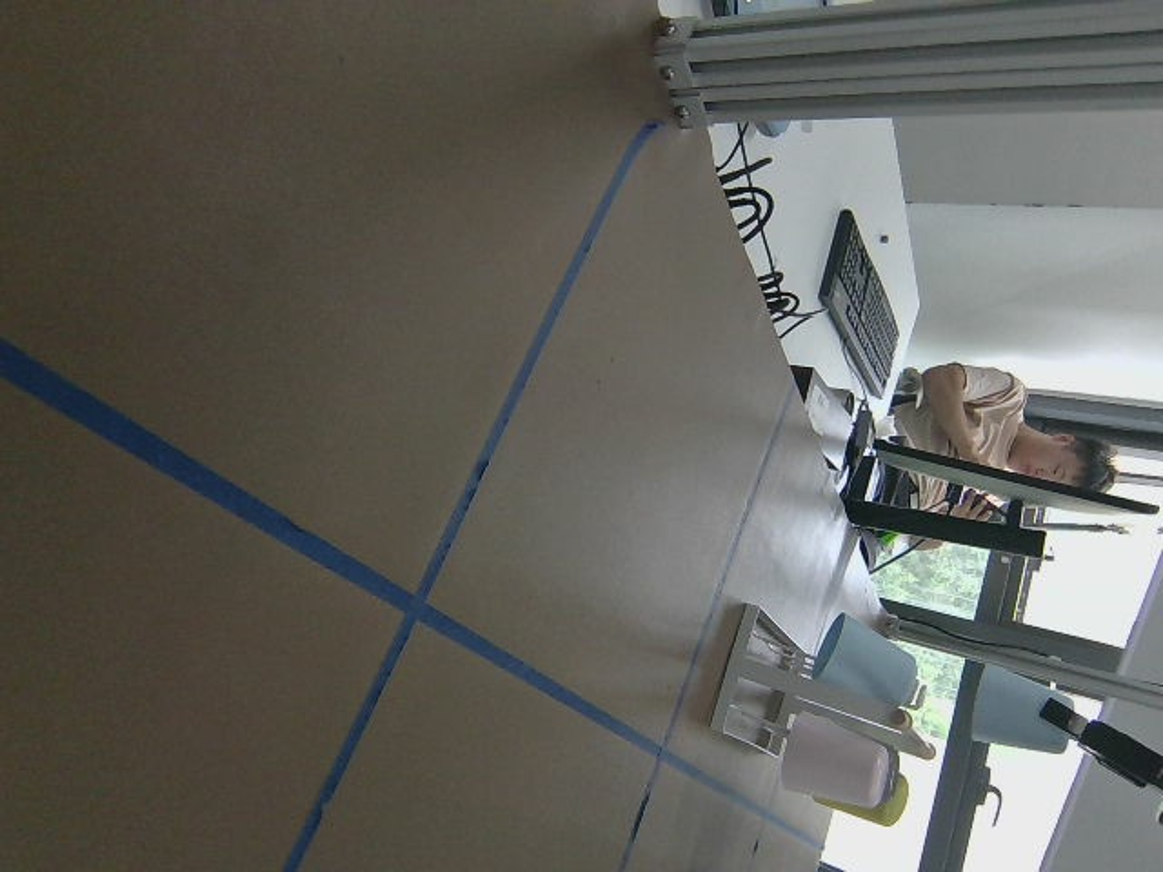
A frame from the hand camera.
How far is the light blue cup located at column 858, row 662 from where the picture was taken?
about 81.2 cm
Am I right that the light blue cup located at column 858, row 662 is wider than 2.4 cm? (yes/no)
yes
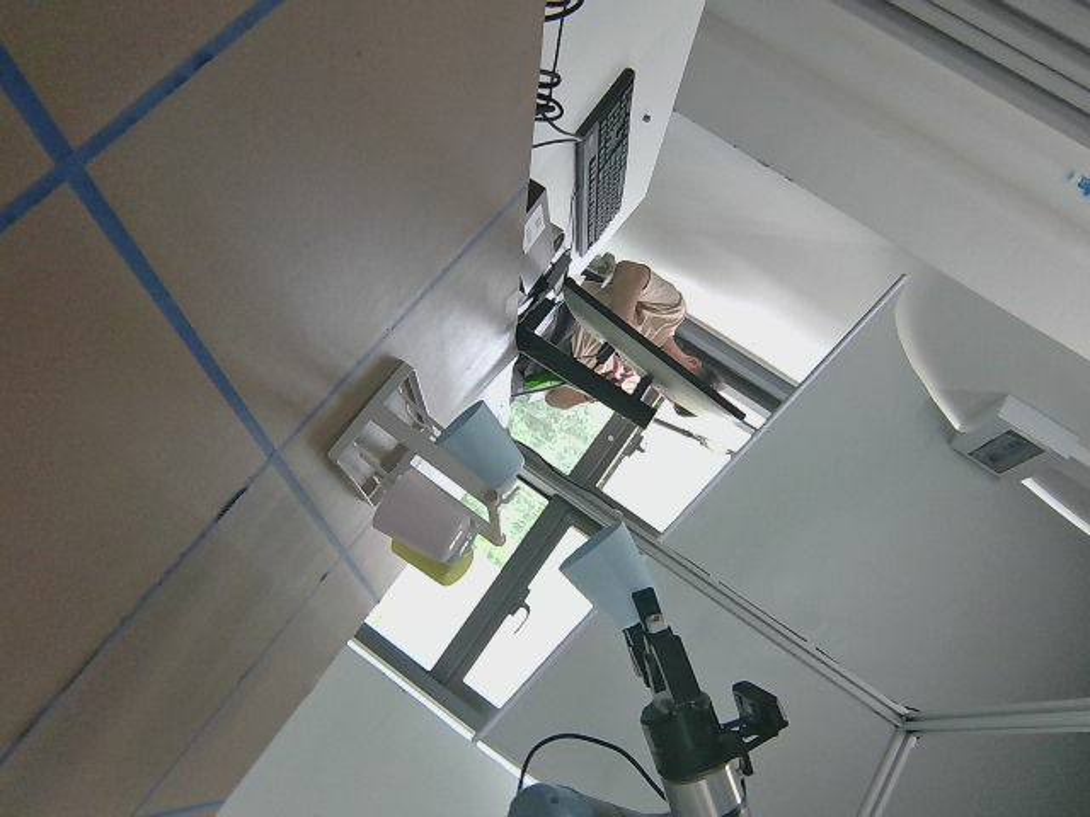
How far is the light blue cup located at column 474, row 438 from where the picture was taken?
about 84.8 cm
